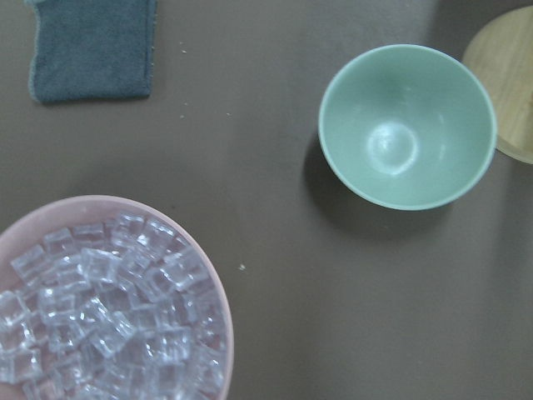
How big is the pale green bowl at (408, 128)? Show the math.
True size ≈ 13.6 cm
Edges: (319, 127), (495, 127)
Apparent size = 495 - 319 = 176 px
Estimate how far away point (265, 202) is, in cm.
35.9
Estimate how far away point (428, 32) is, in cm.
37.2
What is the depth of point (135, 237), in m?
0.303
